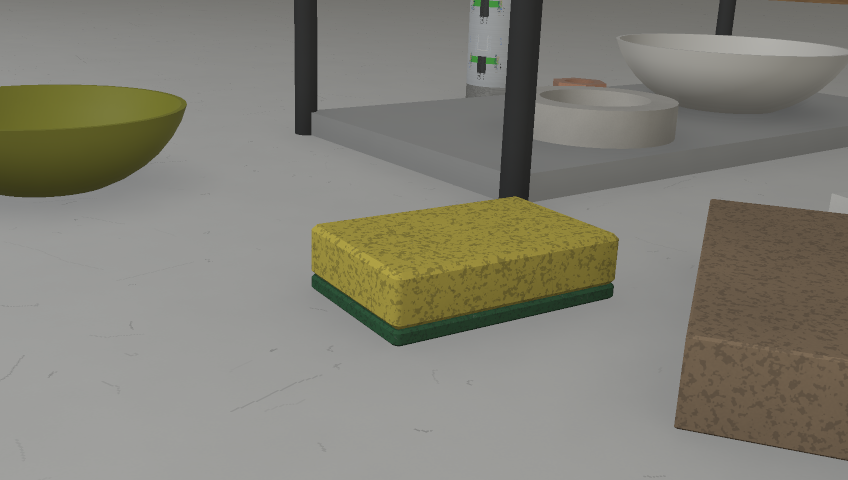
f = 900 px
(1) How far back is the spot at pixel (461, 296) relative to the spot at pixel (534, 415), as seen by the camera?
Solution: 52 millimeters
(2) What's the range from the camera to the spot at pixel (816, 99)?
Solution: 823 millimeters
(3) So which is further, the bowl at (731, 73) or the sponge at (460, 267)?
Solution: the bowl
(4) Which one is more in the foreground, the spot at pixel (490, 234) or the spot at pixel (106, 140)?
Solution: the spot at pixel (490, 234)
(5) I'm wondering how far the spot at pixel (534, 415) is from the bowl at (731, 73).
Solution: 484 millimeters
(6) how about the spot at pixel (742, 96), is it farther than 1300 millimeters from the camera
Solution: nope
(7) What's the depth to the spot at pixel (399, 120)?
Solution: 645 millimeters
(8) Could you tell me how far apart the sponge at (460, 267) and the spot at pixel (461, 296) really are?
Solution: 11 millimeters
